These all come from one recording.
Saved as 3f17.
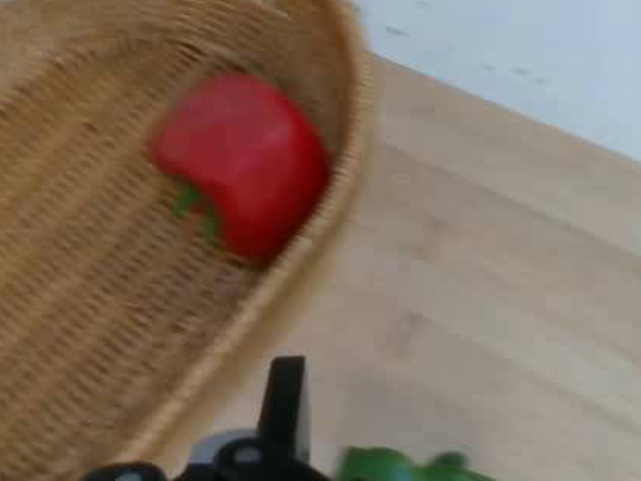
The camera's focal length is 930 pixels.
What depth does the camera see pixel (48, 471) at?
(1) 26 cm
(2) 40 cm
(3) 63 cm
(2)
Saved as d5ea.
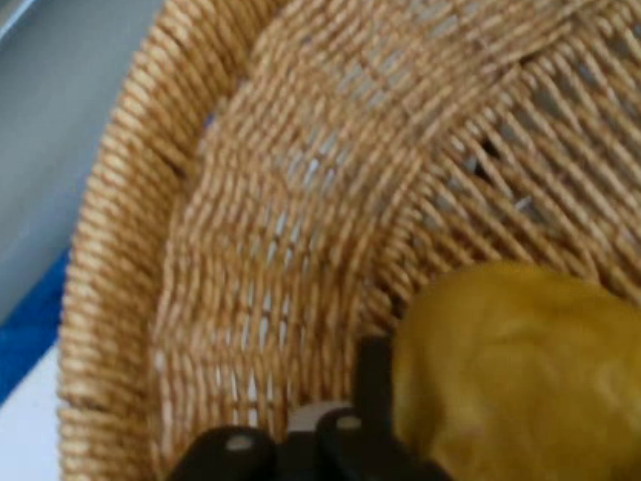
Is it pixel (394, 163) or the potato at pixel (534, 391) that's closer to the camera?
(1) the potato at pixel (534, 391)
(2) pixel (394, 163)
(1)
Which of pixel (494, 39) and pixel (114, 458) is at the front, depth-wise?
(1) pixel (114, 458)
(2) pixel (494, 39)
(1)
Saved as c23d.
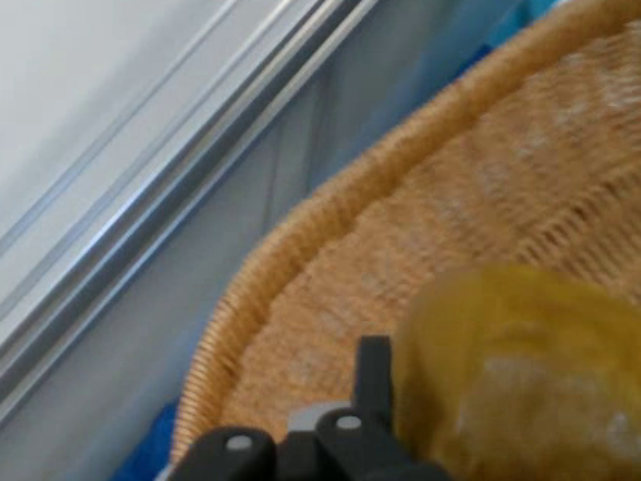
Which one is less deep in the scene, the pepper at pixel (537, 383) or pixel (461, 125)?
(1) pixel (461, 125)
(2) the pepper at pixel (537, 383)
(2)
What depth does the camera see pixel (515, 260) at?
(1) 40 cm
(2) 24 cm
(1)
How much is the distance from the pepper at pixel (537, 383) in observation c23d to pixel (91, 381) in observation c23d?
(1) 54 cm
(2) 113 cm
(1)
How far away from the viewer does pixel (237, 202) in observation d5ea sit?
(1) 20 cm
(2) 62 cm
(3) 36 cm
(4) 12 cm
(1)
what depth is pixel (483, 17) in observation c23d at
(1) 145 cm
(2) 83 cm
(2)
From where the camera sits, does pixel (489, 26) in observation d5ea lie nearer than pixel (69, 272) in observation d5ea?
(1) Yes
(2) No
(2)
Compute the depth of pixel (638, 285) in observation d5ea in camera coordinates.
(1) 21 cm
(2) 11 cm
(1)
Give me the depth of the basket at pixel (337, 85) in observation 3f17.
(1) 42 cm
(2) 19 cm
(1)
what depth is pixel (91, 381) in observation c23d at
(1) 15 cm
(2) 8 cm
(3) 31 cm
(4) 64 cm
(4)
